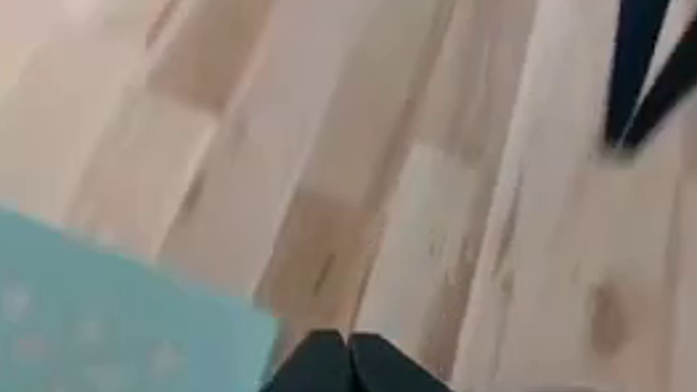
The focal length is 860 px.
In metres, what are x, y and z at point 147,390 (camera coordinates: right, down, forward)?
(-0.041, 0.039, 0.168)

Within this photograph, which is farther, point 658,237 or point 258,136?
point 658,237

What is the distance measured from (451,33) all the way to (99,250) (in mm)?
316

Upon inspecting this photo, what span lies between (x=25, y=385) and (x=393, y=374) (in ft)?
0.328

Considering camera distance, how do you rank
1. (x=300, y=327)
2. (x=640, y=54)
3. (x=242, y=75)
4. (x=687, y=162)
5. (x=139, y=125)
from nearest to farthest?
(x=640, y=54) < (x=300, y=327) < (x=139, y=125) < (x=242, y=75) < (x=687, y=162)

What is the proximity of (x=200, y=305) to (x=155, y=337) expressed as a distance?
0.012 metres

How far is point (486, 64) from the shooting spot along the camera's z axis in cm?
45.8

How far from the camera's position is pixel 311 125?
40.7 cm

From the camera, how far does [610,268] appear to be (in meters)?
0.411

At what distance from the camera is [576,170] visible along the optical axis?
0.437 metres

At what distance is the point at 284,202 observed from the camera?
38.1cm

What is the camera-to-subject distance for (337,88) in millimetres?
423

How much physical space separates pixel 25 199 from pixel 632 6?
0.242 meters

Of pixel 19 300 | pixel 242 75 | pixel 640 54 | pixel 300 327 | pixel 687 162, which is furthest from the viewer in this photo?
pixel 687 162

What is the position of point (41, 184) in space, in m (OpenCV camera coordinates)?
(-0.130, -0.005, 0.353)

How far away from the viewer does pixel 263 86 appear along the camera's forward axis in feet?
1.350

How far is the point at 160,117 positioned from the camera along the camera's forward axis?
38.6cm

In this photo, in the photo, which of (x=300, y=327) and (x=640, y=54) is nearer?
(x=640, y=54)

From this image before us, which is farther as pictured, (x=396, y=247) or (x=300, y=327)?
(x=396, y=247)

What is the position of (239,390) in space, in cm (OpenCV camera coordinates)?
(-2.3, 4.0, 17.4)

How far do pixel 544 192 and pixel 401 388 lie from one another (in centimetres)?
34.9

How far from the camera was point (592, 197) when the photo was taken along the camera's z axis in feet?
1.412

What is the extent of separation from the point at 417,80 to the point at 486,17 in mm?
66
